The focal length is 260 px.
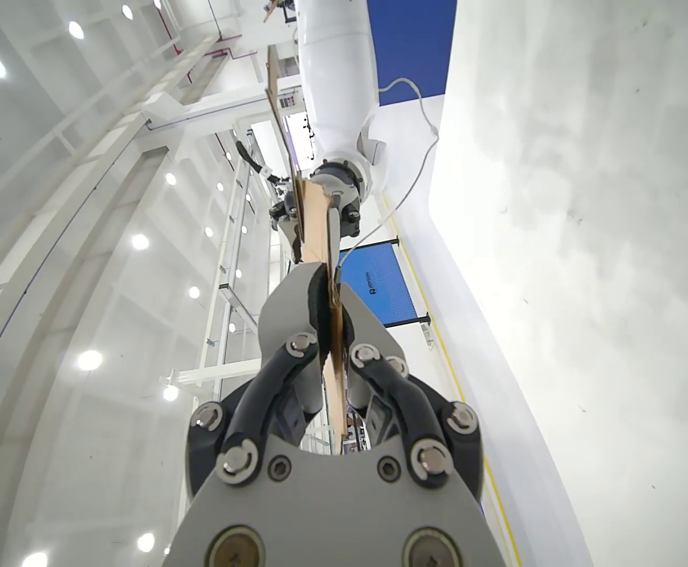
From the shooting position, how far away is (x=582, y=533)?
1.090ft

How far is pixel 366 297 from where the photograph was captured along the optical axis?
136.26 inches

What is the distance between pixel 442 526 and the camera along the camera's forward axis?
0.164ft

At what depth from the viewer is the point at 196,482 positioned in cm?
6.0

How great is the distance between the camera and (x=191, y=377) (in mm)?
3359

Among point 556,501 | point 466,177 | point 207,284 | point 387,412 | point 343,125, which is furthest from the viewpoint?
point 207,284

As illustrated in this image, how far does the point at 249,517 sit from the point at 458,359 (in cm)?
274.0

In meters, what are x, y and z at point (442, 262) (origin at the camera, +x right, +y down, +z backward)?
(1.022, -0.262, -2.429)

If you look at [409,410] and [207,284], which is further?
[207,284]

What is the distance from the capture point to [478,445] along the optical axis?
6.6 centimetres

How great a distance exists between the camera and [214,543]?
48 mm

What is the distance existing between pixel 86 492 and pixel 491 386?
14.896ft

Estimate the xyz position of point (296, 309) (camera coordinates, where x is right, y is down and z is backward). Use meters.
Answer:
(-0.016, 0.008, -0.106)

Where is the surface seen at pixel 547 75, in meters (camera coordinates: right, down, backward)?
(0.259, -0.262, -0.285)

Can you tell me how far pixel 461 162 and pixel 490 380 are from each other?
6.128 feet

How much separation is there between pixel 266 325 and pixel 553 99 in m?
0.426

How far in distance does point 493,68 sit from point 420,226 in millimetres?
2610

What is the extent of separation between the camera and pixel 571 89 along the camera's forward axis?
260mm

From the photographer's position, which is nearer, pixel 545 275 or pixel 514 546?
pixel 545 275

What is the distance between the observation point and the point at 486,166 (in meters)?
0.454

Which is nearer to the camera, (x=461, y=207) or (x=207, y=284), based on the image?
(x=461, y=207)

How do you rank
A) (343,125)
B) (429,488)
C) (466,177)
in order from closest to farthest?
(429,488) → (343,125) → (466,177)

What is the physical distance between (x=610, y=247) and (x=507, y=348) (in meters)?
0.292
